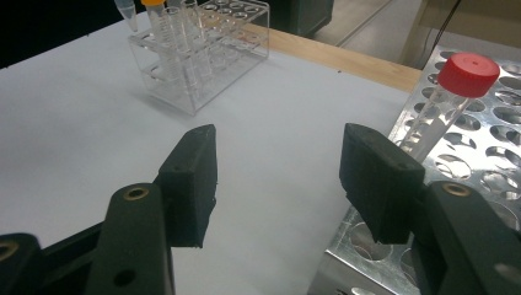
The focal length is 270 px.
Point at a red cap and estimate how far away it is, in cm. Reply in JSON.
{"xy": [470, 74], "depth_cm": 11.3}
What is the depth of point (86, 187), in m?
0.238
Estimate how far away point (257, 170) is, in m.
0.248
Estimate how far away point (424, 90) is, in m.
0.207
